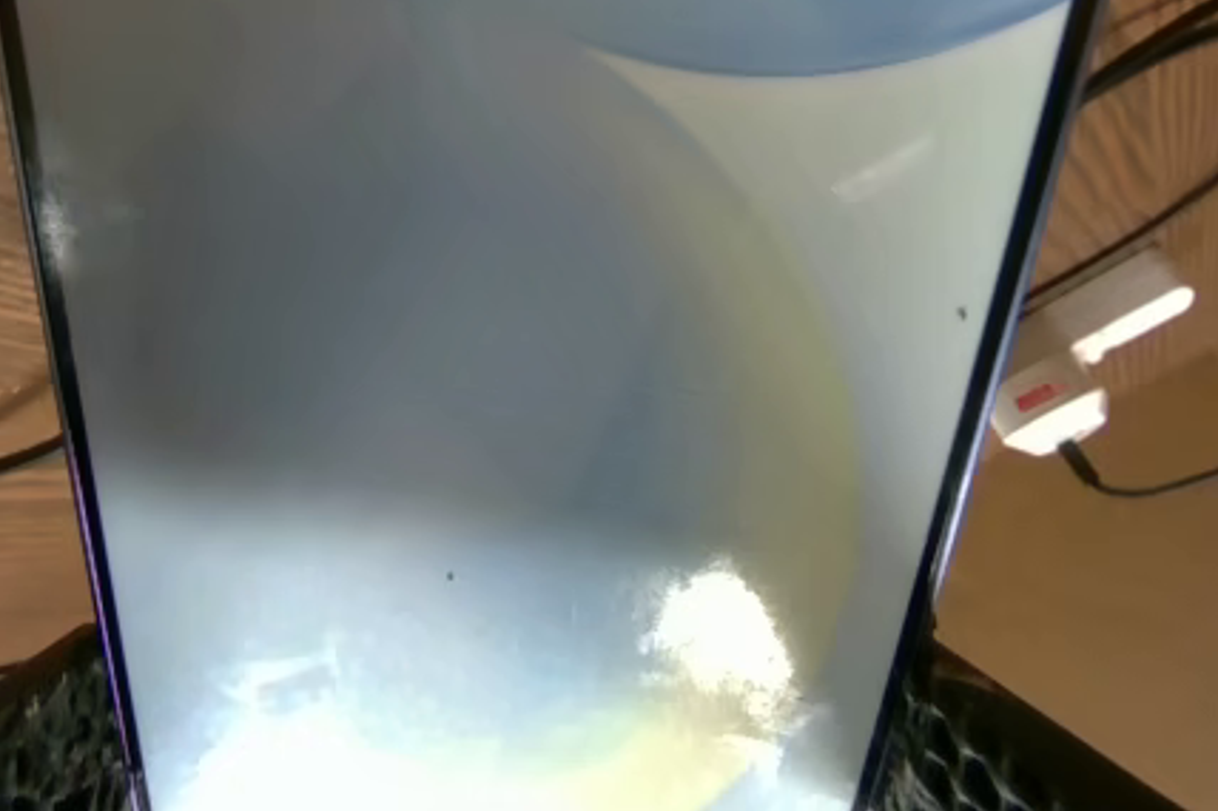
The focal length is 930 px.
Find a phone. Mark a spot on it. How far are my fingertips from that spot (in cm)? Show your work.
Where the fingertips would meet: at (512, 678), depth ≈ 9.5 cm
Phone: at (539, 132), depth ≈ 6.9 cm
Ahead = object depth − fingertip depth = 6.9 − 9.5 = -2.6 cm
Right of the fingertips ≈ 0.2 cm
Down from the fingertips ≈ -5.0 cm
Straight-line distance = √(ahead² + right² + down²) = √((-2.6)² + 0.2² + (-5.0)²) = 5.6 cm
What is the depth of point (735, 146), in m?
0.069
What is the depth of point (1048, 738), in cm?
7.0
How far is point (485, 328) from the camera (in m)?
0.075
